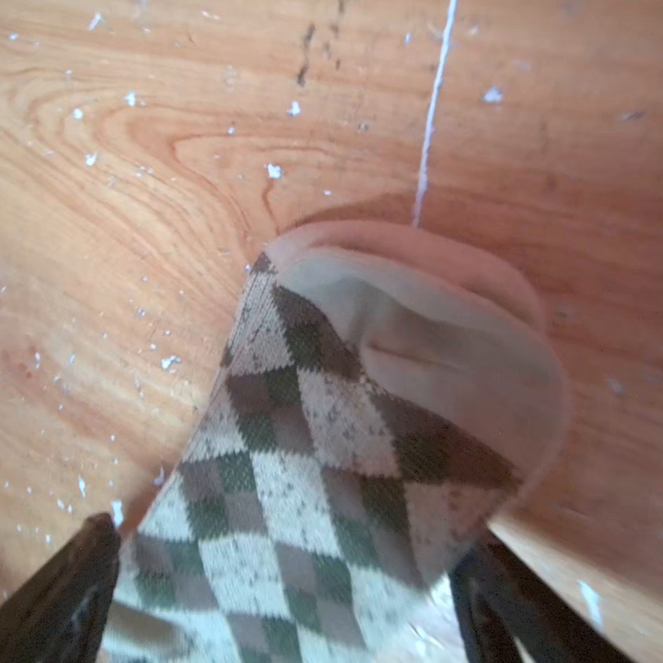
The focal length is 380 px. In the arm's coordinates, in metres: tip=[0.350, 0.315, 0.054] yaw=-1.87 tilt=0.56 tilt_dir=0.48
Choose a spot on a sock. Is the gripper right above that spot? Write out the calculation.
Sock: pixel (282, 455)
Where the gripper would land: (303, 494)
Gap right in the image: about -0.006 m
Gap up in the image: about 0.010 m
Image right, in the arm's axes = (cos(yaw), sin(yaw)) = (cos(-1.87), sin(-1.87)) = (-0.295, -0.956)
Image up, in the arm's axes = (-sin(yaw), cos(yaw)) = (0.956, -0.295)
Move = gap right * image right + gap up * image up = -0.006 * (-0.295, -0.956) + 0.010 * (0.956, -0.295) = (0.011, 0.003) m
New position = tip + move = (0.350, 0.315) + (0.011, 0.003) = (0.361, 0.318) m
Length of the move = sqrt(0.011^2 + 0.003^2) = 0.011 m
Lined up (within 0.02 m)? 0.011 < 0.02, so yes
